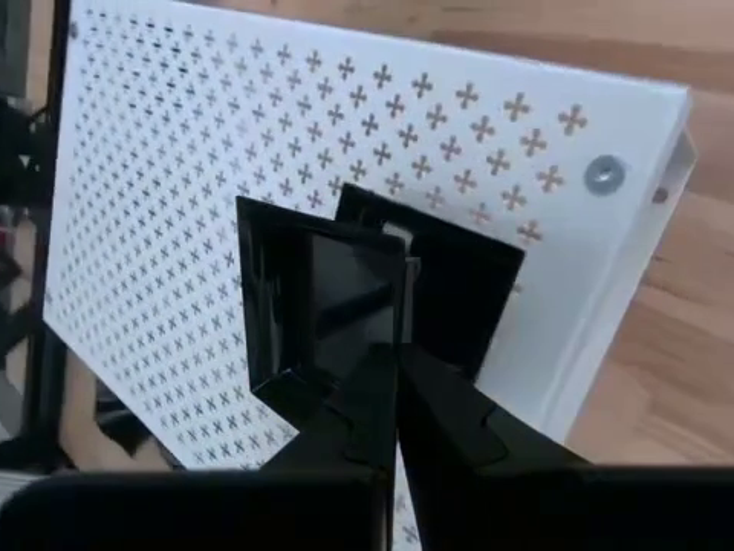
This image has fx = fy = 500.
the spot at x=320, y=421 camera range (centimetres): 6.8
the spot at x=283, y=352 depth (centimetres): 16.3
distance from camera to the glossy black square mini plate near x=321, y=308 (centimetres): 15.2
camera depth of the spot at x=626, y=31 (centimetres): 24.1
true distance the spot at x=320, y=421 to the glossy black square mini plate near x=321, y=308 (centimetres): 8.5
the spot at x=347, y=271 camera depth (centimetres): 14.4
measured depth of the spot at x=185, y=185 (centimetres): 23.1
